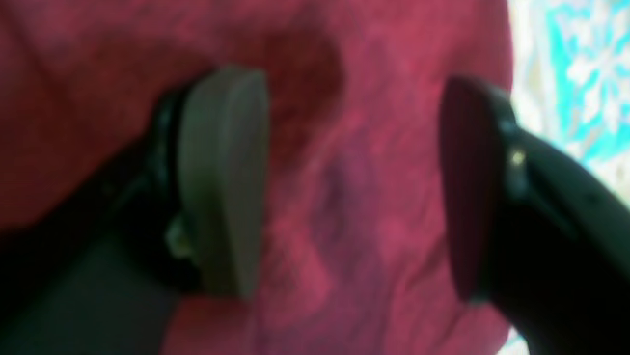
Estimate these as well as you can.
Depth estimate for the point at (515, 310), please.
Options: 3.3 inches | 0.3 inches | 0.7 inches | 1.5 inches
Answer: 3.3 inches
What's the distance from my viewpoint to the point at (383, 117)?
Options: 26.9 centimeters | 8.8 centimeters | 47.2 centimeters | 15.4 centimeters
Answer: 15.4 centimeters
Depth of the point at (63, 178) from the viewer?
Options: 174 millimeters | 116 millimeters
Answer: 116 millimeters
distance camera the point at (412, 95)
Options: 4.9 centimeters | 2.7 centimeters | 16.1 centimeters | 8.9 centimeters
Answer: 16.1 centimeters
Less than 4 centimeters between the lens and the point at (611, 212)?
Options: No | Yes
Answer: No
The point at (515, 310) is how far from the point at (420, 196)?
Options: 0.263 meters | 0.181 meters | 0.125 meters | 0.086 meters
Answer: 0.086 meters
